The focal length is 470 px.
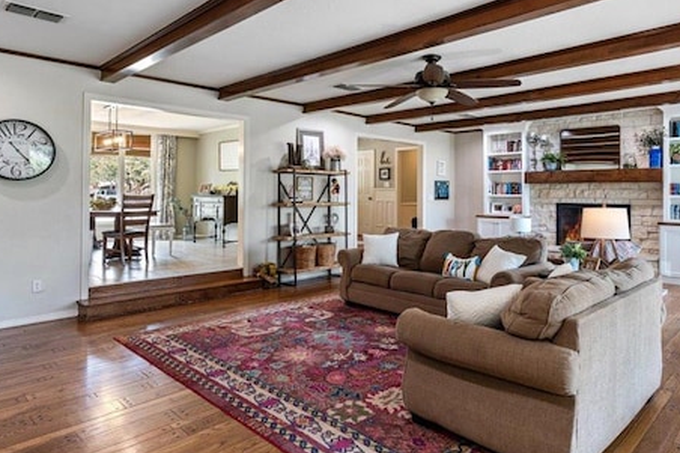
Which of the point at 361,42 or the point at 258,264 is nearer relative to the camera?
the point at 361,42

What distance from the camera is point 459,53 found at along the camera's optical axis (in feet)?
14.2

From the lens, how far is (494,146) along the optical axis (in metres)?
8.78

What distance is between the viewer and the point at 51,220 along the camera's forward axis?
510 cm

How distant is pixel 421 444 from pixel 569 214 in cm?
642

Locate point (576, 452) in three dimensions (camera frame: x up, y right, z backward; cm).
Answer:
(-97, 103, -198)

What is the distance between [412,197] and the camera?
34.0 feet

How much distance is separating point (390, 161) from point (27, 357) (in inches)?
307

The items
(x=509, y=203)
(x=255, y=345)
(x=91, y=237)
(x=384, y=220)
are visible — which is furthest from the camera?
(x=384, y=220)

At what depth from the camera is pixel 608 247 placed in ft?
12.9

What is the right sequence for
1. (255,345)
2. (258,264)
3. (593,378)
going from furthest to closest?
(258,264) > (255,345) > (593,378)

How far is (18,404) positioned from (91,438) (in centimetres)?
79

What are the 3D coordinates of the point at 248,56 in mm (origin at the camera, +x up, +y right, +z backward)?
(1678, -877, -4630)

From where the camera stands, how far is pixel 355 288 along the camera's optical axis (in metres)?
5.27

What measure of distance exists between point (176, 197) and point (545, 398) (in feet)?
34.5

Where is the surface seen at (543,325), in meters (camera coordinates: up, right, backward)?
(-0.44, 0.91, -2.02)

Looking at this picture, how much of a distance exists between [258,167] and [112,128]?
17.1ft

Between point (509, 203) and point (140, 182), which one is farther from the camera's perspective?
point (140, 182)

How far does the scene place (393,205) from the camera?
34.2 feet

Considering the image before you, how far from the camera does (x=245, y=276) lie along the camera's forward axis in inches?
256

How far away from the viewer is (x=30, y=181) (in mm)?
4971

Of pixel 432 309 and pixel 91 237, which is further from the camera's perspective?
pixel 91 237

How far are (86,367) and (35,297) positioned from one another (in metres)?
1.76
